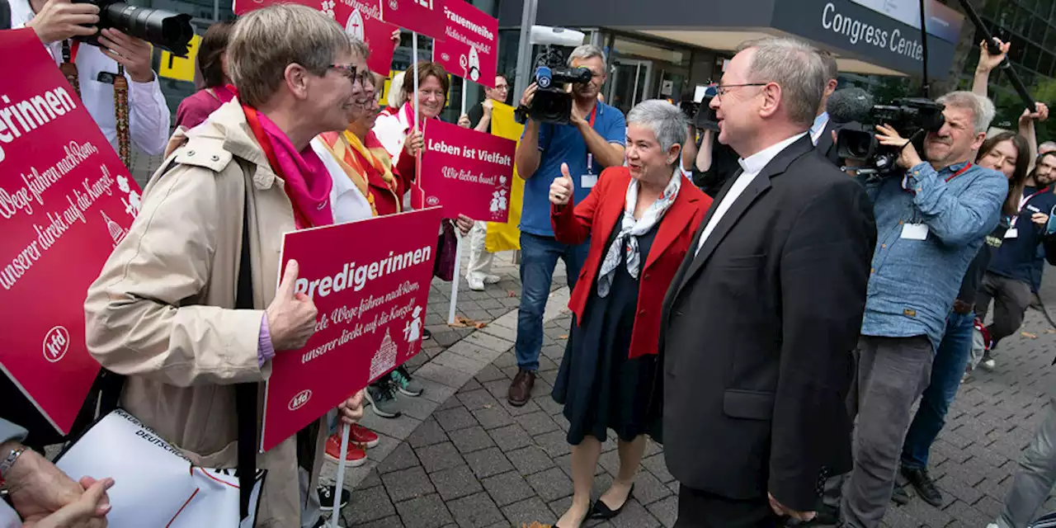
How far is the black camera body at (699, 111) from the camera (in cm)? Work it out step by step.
Endpoints: (707, 95), (714, 131)
True size ≈ 21.5 cm
Size in pixels = sqrt((714 - 707)^2 + (131 - 95)^2) = 37 px
Focal length ≈ 630 px
Distance from the camera = focal length * true size / size in pixels = 630 * 21.5 / 37 = 366.1 cm
